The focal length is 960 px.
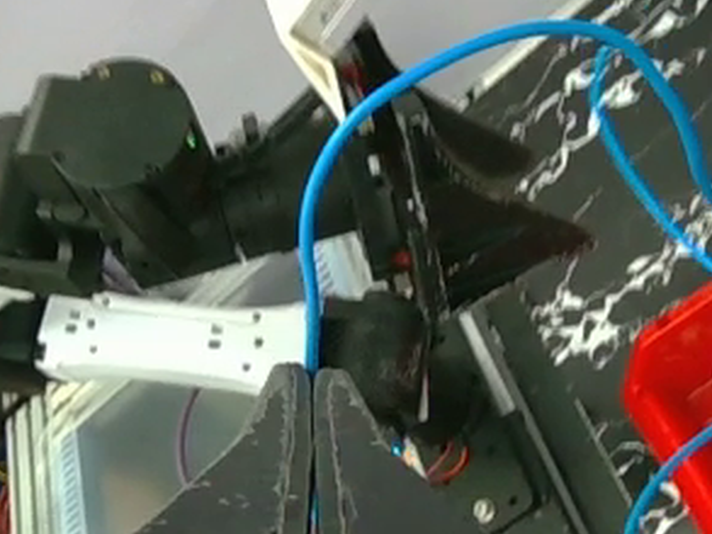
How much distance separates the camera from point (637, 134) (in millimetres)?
691

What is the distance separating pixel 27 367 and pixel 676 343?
1.367 ft

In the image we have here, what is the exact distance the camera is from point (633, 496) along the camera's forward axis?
0.594m

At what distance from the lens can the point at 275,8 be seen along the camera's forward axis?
379 mm

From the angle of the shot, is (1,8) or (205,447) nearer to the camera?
(1,8)

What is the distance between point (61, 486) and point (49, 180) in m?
0.708

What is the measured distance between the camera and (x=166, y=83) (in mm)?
359

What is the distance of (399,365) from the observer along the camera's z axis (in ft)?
1.958

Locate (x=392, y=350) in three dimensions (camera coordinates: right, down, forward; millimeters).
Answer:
(22, 52, 597)

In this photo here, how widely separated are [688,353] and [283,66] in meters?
0.434

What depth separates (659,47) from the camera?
707 millimetres

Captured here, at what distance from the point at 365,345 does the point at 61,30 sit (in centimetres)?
36.7

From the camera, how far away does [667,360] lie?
21.86 inches

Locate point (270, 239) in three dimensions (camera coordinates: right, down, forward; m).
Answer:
(-0.038, -0.012, 0.423)

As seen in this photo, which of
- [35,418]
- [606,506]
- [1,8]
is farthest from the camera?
[35,418]

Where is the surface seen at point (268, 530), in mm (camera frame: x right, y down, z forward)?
(-8, 22, 81)

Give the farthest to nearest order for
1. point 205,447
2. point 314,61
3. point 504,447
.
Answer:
point 205,447 → point 504,447 → point 314,61

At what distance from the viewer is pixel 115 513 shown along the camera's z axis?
3.023 feet

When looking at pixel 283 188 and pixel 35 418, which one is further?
pixel 35 418

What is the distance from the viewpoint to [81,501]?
965 mm

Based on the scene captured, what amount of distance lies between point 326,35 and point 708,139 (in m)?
0.374

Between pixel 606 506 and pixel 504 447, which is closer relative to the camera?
pixel 606 506
